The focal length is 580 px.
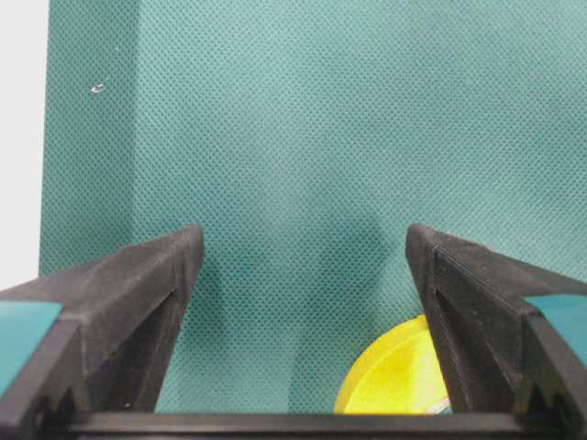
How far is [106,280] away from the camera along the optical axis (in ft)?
0.309

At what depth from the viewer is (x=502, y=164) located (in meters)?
0.175

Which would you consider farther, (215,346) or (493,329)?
(215,346)

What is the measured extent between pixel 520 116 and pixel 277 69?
0.245 ft

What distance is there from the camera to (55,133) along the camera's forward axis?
17.4cm

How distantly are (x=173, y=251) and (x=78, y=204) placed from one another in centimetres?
6.3

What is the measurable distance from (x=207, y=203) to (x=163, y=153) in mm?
20

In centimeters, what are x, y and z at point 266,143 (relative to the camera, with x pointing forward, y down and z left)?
(17.5, -2.2, 0.5)

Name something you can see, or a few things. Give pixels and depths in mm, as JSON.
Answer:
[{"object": "green cloth", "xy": [303, 110], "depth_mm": 175}, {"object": "yellow roll", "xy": [395, 376], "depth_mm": 156}]

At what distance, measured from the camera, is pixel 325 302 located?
0.174m

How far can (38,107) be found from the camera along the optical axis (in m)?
0.173

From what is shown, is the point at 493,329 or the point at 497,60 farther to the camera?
the point at 497,60

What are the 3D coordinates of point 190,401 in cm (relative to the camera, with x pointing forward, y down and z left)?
(17.3, 5.5, 2.8)

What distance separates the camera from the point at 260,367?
0.174 m

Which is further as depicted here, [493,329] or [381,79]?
[381,79]

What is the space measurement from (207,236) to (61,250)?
4.4 centimetres

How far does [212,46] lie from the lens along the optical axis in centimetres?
17.5

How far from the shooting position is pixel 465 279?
0.352 feet
